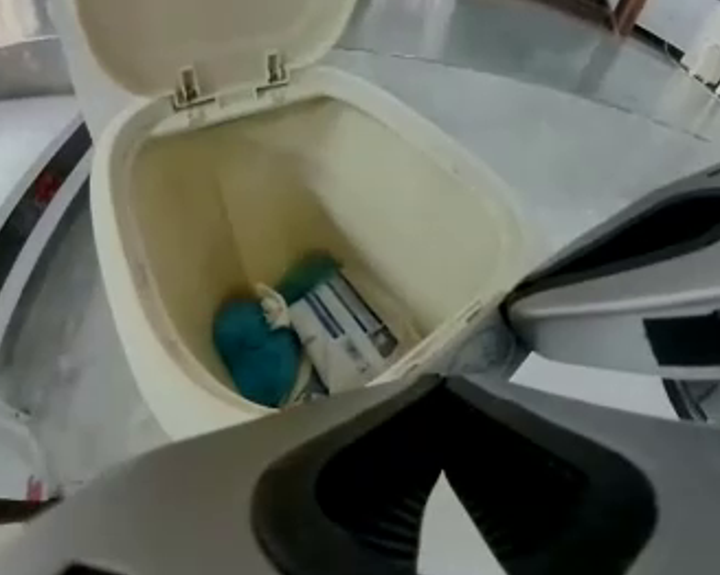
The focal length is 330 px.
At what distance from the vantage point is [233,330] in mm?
389

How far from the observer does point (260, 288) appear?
412 mm

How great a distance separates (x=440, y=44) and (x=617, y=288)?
2.389 ft

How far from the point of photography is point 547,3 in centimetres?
149.1

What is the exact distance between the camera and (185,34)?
0.176 metres

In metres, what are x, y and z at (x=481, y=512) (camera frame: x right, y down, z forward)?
(0.035, 0.074, 0.095)

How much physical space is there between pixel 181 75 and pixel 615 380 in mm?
698

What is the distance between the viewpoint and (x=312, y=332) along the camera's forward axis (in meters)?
0.407

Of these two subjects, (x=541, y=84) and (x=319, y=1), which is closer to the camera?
(x=319, y=1)

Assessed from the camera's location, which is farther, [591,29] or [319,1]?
[591,29]

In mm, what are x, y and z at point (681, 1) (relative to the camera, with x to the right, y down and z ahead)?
(3214, -2869, 1515)

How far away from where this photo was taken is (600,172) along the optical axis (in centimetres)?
51.1

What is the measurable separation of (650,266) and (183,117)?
277 mm

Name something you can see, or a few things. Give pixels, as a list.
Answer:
- trash bin (148, 345)

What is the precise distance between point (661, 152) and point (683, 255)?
820 millimetres

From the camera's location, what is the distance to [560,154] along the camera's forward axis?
535 mm

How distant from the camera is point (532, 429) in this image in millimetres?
72

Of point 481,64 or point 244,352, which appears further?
point 481,64
